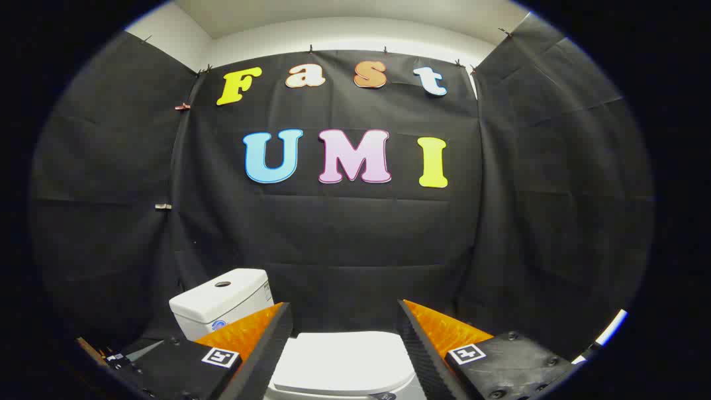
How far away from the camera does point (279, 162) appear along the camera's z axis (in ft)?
3.144

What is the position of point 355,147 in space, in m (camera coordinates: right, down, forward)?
(0.000, -0.286, 1.000)

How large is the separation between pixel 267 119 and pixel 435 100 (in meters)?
0.955

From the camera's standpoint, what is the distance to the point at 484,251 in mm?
886

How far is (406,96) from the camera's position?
1.098 m

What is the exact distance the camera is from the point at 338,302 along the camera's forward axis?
87.4 cm

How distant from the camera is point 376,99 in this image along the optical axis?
1.085 meters

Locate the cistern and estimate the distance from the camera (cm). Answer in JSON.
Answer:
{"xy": [221, 299], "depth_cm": 33.5}

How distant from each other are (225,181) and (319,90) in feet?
2.517

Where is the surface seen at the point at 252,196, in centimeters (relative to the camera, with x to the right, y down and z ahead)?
(-47.1, -2.6, 91.8)

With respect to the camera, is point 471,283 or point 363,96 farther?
point 363,96

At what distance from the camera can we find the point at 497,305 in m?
0.726

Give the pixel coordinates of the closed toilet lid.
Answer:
[344, 362]

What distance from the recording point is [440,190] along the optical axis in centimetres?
97.5

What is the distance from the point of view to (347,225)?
3.024ft

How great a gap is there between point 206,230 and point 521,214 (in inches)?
57.86

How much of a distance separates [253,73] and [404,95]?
1010mm

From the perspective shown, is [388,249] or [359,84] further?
[359,84]
